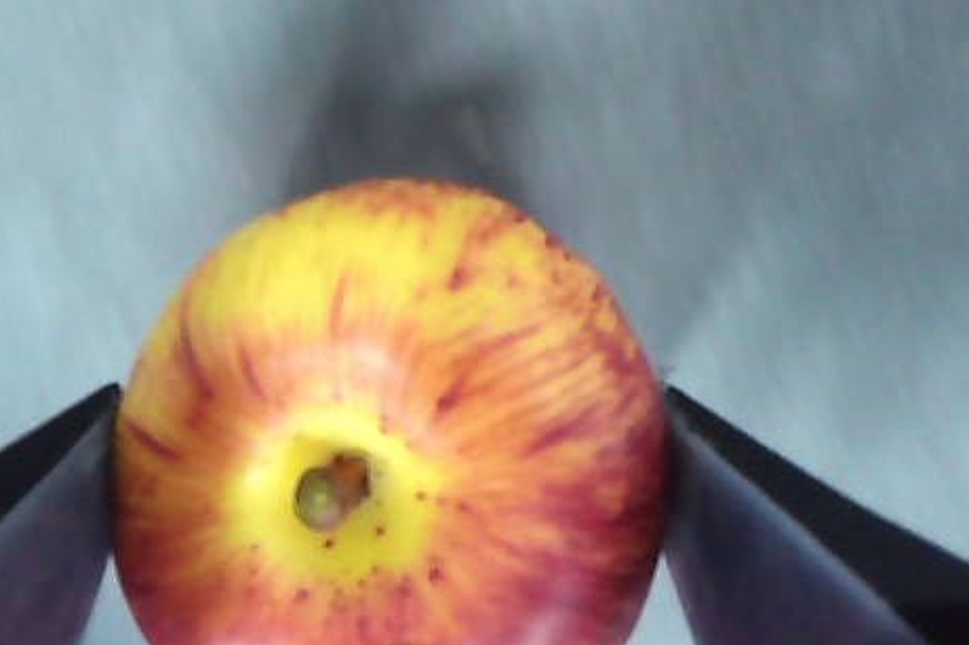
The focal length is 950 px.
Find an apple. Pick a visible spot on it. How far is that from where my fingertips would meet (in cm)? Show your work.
Where the fingertips would meet: pixel (392, 408), depth ≈ 13.4 cm
Apple: pixel (392, 426), depth ≈ 10.0 cm
Ahead = object depth − fingertip depth = 10.0 − 13.4 = -3.4 cm
Right of the fingertips ≈ 0.0 cm
Down from the fingertips ≈ -0.5 cm
Straight-line distance = √(ahead² + right² + down²) = √((-3.4)² + 0.0² + (-0.5)²) = 3.4 cm
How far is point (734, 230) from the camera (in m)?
0.164
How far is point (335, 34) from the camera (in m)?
0.162
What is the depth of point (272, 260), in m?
0.107
